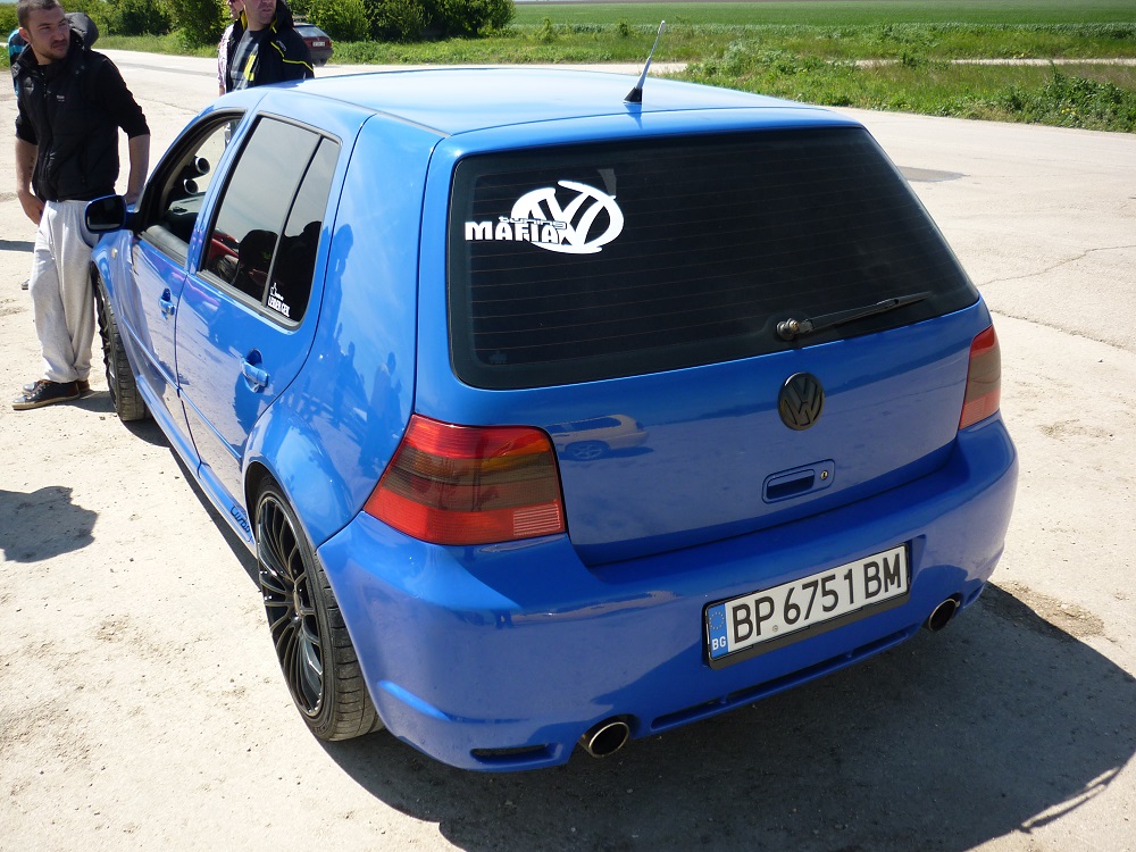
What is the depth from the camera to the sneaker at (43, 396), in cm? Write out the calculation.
Edge pixels: (13, 401), (80, 386)
Real size parallel to the image plane ≈ 30.3 cm
Size in pixels = √((80 - 13)² + (401 - 386)²) = 69 px
Focal length ≈ 1080 px
Depth = focal length × real size / size in pixels = 1080 × 30.3 / 69 = 474.3 cm
